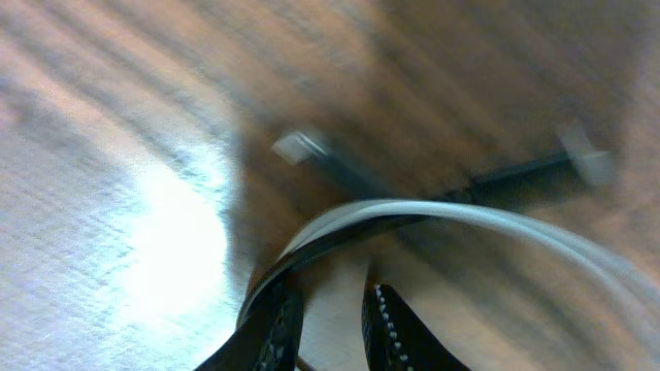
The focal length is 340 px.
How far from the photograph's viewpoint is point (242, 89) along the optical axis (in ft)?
0.269

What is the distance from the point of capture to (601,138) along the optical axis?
91 millimetres

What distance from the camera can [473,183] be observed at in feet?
0.302

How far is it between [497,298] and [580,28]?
7.7 cm

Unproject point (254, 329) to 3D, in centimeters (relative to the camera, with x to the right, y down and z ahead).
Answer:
(-1.6, 2.9, 6.7)

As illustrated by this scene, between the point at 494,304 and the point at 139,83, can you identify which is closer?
the point at 139,83

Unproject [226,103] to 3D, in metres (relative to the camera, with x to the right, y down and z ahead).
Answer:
(-0.026, -0.020, 0.083)

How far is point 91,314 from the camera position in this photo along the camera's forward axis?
0.094 m

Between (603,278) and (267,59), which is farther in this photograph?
(603,278)

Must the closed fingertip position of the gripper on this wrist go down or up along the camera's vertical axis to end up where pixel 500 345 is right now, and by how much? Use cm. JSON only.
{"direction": "down", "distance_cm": 1.7}

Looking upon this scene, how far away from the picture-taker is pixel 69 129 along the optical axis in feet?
0.268

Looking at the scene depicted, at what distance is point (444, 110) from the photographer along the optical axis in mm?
86

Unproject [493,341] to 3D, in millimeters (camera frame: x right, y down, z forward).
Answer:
(51, 49, 105)

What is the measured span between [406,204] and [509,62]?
0.045 meters

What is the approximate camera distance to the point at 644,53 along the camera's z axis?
8.6 centimetres

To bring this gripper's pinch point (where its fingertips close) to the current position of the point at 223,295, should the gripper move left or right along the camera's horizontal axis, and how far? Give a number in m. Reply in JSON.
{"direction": "left", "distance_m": 0.030}

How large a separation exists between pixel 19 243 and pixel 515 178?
0.442ft

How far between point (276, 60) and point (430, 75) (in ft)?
0.126

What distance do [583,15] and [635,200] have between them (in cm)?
5.5

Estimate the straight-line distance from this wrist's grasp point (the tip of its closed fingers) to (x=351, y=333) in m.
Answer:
0.014

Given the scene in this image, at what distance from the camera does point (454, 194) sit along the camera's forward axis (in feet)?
0.303

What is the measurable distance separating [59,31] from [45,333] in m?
0.082

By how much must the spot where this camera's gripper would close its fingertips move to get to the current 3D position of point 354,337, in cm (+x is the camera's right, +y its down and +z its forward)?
(0.8, 1.2, 0.6)

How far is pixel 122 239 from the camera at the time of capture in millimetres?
89
